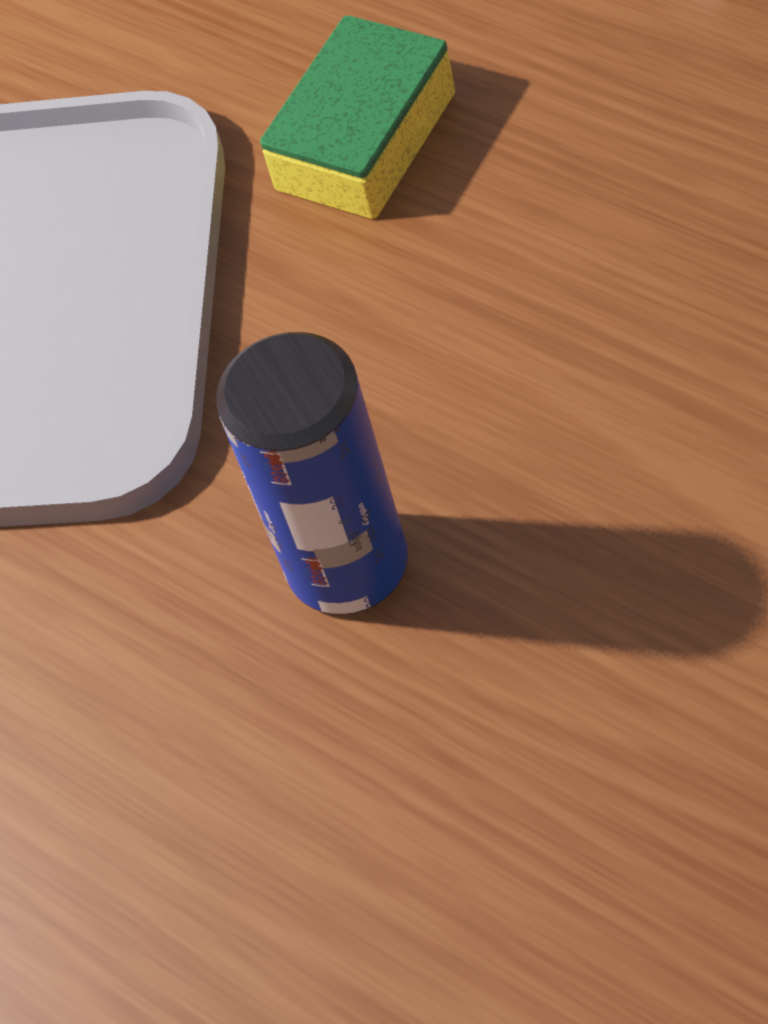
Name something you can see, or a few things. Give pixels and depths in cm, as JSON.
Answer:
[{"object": "sponge", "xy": [359, 116], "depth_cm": 89.9}]

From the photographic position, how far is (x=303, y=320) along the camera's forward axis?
887 millimetres

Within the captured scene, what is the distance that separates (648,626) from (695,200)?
224 mm

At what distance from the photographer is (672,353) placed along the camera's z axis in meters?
0.844

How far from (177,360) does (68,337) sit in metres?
0.057

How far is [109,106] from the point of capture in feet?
3.151

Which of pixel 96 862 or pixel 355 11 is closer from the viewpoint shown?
pixel 96 862

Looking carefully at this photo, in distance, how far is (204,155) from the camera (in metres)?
0.947

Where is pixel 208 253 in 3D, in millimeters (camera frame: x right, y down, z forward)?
(-83, -122, 898)

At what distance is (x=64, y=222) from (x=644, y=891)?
0.441 meters

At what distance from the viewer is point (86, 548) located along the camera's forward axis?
0.839 metres

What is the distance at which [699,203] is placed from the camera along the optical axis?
88.5cm

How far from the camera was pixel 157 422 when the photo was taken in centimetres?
86.5

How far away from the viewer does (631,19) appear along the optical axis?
0.953m

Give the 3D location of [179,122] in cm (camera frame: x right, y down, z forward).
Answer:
(-10.3, -19.6, 96.1)

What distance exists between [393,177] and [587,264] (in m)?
0.106

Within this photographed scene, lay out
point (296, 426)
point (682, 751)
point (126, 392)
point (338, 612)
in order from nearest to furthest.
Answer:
point (296, 426) → point (682, 751) → point (338, 612) → point (126, 392)

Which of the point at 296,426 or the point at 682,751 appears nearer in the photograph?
the point at 296,426
